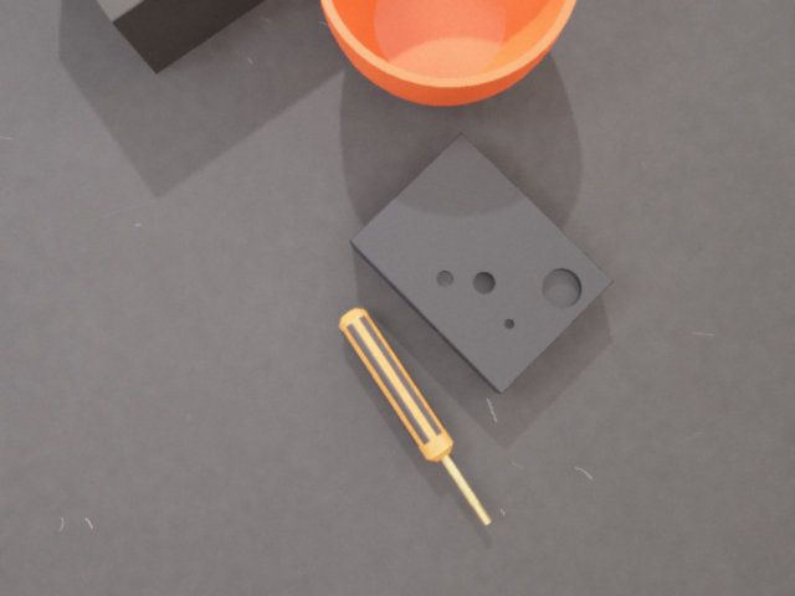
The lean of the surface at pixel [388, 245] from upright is 90 degrees.
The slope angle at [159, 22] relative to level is 90 degrees.
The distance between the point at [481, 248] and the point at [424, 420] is 8.3 centimeters.
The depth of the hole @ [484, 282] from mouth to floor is 0.8 centimeters.
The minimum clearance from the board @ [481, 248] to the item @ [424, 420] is 1.7 centimeters.
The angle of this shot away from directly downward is 5 degrees.
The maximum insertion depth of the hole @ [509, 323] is 0.4 centimeters.
